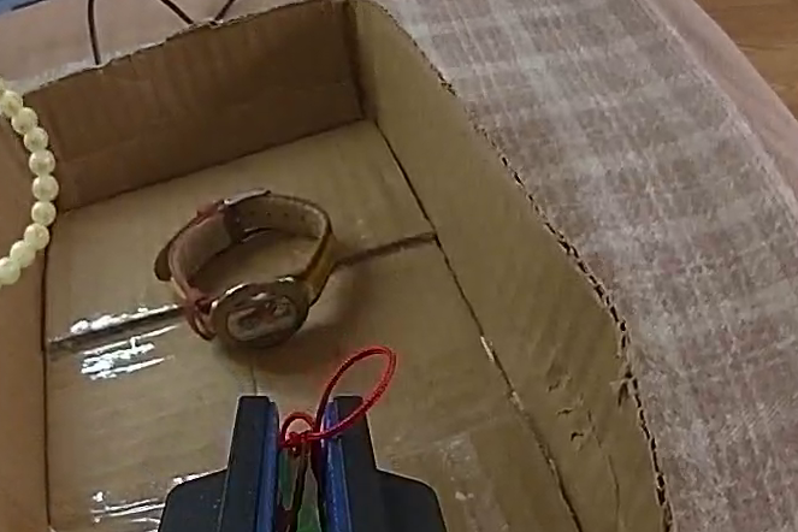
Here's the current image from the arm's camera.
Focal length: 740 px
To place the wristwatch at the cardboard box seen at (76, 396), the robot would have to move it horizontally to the left in the image.
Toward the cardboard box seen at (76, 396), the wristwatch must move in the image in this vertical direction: down.
